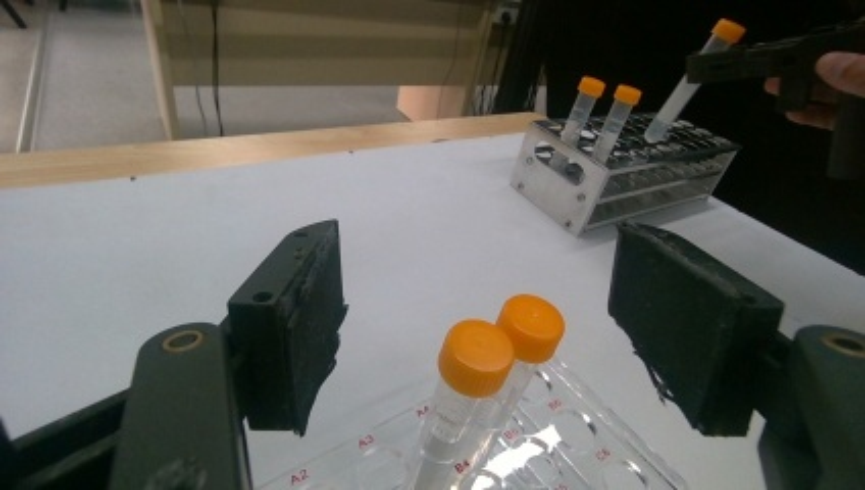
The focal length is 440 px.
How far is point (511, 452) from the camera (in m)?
0.162
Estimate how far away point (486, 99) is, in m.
1.840
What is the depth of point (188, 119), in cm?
145.6
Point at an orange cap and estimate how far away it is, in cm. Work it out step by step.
Position in the image: (476, 356)
Opposite edges: (459, 390), (492, 324)
Size in pixels = sqrt((492 - 459)^2 + (390 - 324)^2) = 74 px
Real size: about 2.1 cm
Depth = focal length * real size / size in pixels = 440 * 2.1 / 74 = 12.5 cm
